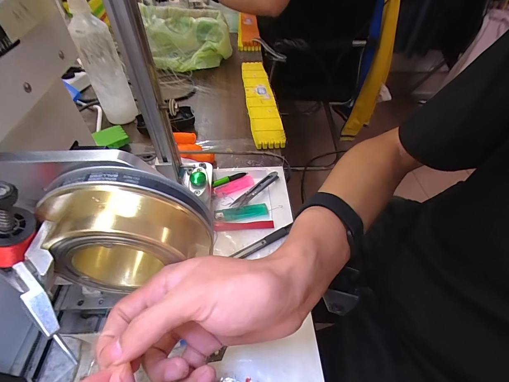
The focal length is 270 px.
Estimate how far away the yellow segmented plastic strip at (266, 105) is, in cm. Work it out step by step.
Endpoints: (250, 62), (272, 149)
Real span ≈ 20.7 cm
Span in the image = √((272 − 250)² + (149 − 62)²) = 90 px
Distance from the camera = focal length × real span / span in the image = 270 × 20.7 / 90 = 62.1 cm
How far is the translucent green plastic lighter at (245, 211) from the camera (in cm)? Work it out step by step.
Endpoints: (214, 217), (268, 209)
Real span ≈ 8.1 cm
Span in the image = √((268 − 214)² + (217 − 209)²) = 55 px
Distance from the camera = focal length × real span / span in the image = 270 × 8.1 / 55 = 39.8 cm
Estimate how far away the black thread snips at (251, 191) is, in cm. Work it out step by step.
Endpoints: (233, 207), (277, 172)
Real span ≈ 9.1 cm
Span in the image = √((277 − 233)² + (207 − 172)²) = 56 px
Distance from the camera = focal length × real span / span in the image = 270 × 9.1 / 56 = 43.9 cm
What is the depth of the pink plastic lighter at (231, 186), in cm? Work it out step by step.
Endpoints: (215, 195), (253, 179)
Real span ≈ 6.7 cm
Span in the image = √((253 − 215)² + (195 − 179)²) = 41 px
Distance from the camera = focal length × real span / span in the image = 270 × 6.7 / 41 = 44.1 cm
